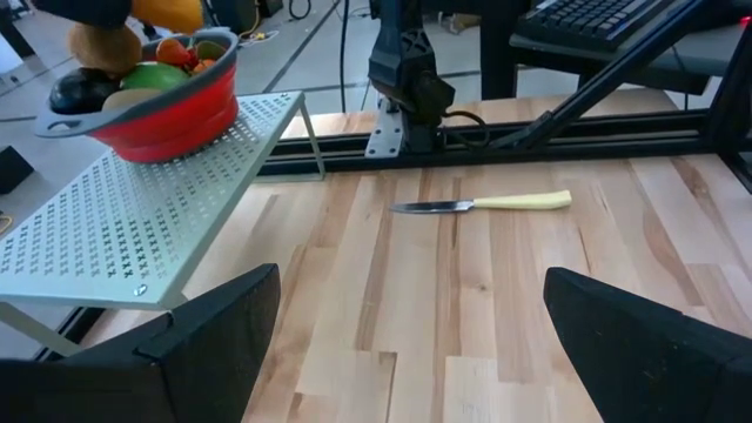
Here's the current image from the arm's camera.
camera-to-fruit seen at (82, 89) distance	0.358 m.
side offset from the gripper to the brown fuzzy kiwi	Left 0.271 m.
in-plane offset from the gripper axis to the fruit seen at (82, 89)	Left 0.294 m; up 0.045 m.
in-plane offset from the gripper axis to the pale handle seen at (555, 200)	Right 0.190 m; down 0.077 m.
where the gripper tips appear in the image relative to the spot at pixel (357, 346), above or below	Above.
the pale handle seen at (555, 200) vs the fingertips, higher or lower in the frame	Higher.
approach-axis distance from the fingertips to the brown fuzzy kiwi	0.293 m.
